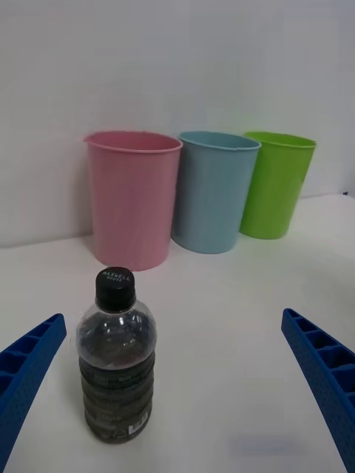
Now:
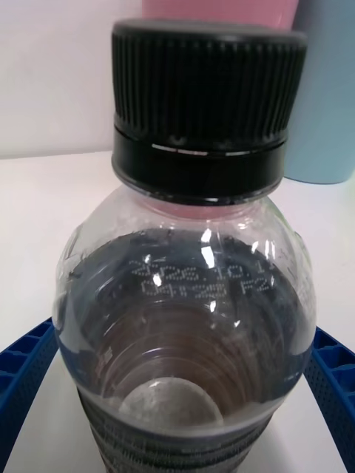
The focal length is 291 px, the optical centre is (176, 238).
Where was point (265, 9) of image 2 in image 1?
[158, 173]
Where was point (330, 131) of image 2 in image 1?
[213, 222]
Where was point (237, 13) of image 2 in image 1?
[144, 176]
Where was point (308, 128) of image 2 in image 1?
[199, 221]
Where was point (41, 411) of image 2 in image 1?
[51, 408]
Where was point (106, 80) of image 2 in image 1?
[63, 194]
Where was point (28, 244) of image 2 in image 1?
[21, 318]
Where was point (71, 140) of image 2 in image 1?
[37, 234]
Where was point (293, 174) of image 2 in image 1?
[195, 248]
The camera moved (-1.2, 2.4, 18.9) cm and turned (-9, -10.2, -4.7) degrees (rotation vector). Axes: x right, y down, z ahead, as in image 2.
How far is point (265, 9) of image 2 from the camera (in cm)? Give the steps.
Match in image 1: (158, 173)
Lens distortion: small
With the camera's turn undone = (158, 173) rotated by (9, 10.2, 4.7) degrees = (218, 123)
Parallax in y = 123 - 9 = 114 px
Pixels from centre = 123 - 238 = -115 px
Depth = (focal length * move down - pixels from centre * move ahead) / parallax = (291 * 2.4 - (-115) * 18.9) / 114 = (698.4 - (-2173.5)) / 114 = 2871.9 / 114 = 25.2 cm
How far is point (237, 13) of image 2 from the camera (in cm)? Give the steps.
Match in image 1: (144, 176)
Lens distortion: small
With the camera's turn undone = (144, 176) rotated by (9, 10.2, 4.7) degrees = (203, 126)
Parallax in y = 126 - 13 = 113 px
Pixels from centre = 126 - 238 = -112 px
Depth = (focal length * move down - pixels from centre * move ahead) / parallax = (291 * 2.4 - (-112) * 18.9) / 113 = (698.4 - (-2116.8)) / 113 = 2815.2 / 113 = 24.9 cm
